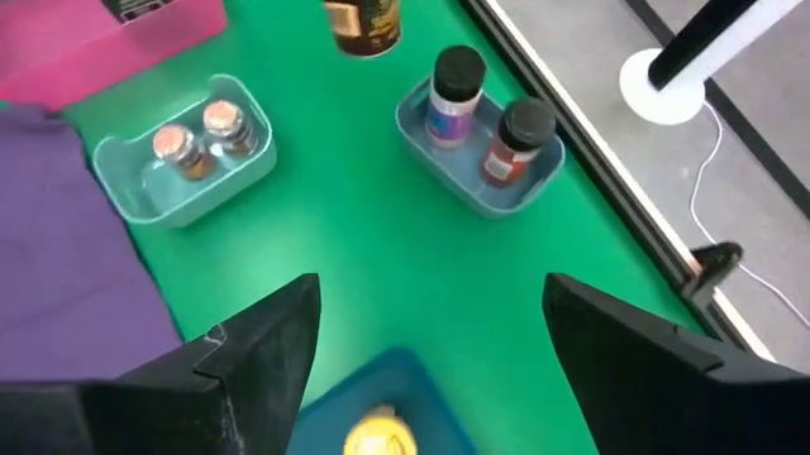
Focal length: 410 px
The small grey-blue tray near x=460, y=164 is positioned to the gripper's right.
Projected onto the approach axis, the distance from the fingertips to the small grey-blue tray near x=460, y=164 comes to 34.6cm.
